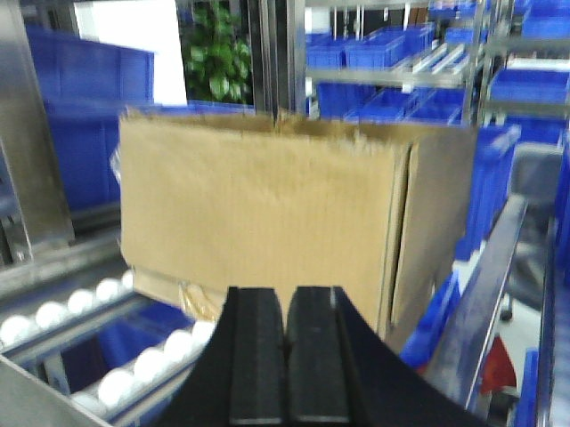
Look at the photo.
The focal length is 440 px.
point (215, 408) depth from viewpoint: 73 mm.
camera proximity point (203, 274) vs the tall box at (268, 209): The tall box at (268, 209).
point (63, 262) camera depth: 574 mm.
